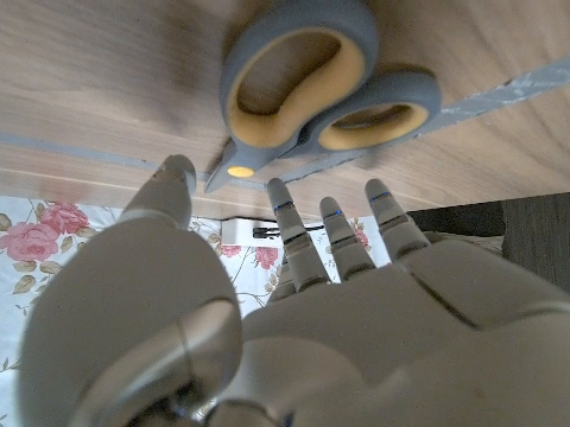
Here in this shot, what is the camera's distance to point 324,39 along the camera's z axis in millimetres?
82

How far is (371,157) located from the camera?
175 millimetres

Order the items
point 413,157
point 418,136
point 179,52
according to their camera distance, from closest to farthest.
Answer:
point 179,52 < point 418,136 < point 413,157

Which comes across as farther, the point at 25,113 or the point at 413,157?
the point at 413,157

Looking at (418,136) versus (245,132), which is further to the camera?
(418,136)

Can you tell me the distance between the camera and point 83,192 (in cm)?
30.8

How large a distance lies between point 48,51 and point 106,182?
0.20m

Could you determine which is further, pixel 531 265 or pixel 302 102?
pixel 531 265

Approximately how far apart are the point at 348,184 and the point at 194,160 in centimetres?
13.5

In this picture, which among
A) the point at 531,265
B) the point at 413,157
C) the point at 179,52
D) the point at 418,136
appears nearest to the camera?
the point at 179,52

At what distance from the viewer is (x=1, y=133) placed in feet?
0.51

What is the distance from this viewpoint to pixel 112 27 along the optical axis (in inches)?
3.13

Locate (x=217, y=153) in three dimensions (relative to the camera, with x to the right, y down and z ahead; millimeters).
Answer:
(-45, -37, 176)

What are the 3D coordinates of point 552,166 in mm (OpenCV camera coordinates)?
(178, -28, 184)

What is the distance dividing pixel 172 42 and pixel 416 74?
0.08 metres

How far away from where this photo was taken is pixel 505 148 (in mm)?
157

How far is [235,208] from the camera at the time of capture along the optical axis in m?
0.39

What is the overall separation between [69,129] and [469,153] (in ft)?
0.77

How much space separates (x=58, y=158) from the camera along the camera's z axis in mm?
193

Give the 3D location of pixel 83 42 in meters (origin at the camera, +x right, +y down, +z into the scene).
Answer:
(-0.066, -0.052, 0.085)

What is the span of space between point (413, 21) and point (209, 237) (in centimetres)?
46.9

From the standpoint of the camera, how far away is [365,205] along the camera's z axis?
336mm

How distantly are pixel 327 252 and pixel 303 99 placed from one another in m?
0.55
